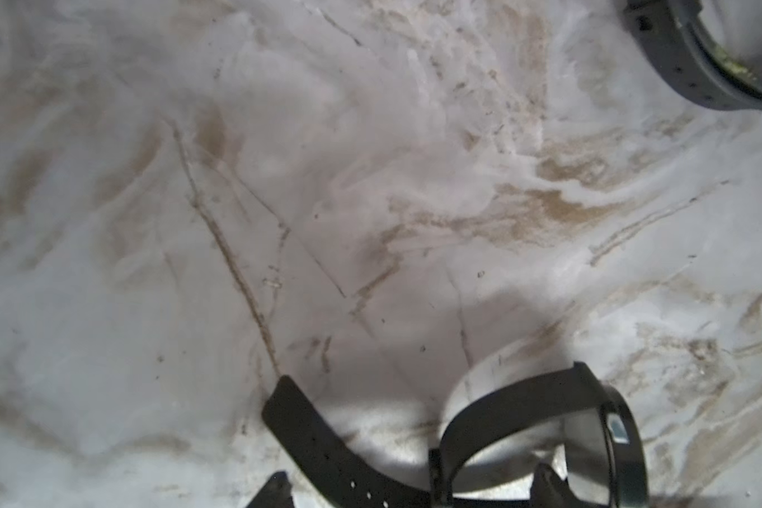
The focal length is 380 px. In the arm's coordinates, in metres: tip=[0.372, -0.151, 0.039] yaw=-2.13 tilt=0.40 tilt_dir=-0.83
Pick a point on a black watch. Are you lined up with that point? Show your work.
Black watch: pixel (367, 478)
Spot straight below the gripper: (394, 434)
Offset right in the image ~ -0.009 m
Offset up in the image ~ -0.012 m
Image right, in the arm's axes = (cos(yaw), sin(yaw)) = (cos(-2.13), sin(-2.13)) = (-0.531, -0.848)
Image up, in the arm's axes = (-sin(yaw), cos(yaw)) = (0.848, -0.531)
Move = offset right * image right + offset up * image up = -0.009 * (-0.531, -0.848) + (-0.012) * (0.848, -0.531) = (-0.005, 0.014) m
Target = tip + move = (0.372, -0.151) + (-0.005, 0.014) = (0.367, -0.137) m
Length of the move = sqrt((-0.005)**2 + 0.014**2) = 0.015 m
Lined up (within 0.02 m)? 0.015 < 0.02, so yes
